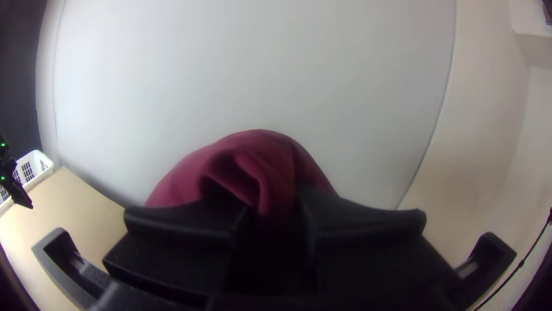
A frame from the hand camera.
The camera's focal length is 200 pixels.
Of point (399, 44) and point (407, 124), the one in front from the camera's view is point (399, 44).
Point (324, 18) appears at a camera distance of 438 millimetres.
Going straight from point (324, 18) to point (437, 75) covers 420 millimetres.
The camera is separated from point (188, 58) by 481 millimetres.
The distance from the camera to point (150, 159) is 583 millimetres.
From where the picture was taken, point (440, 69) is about 461 millimetres away.
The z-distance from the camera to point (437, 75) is 469 millimetres.
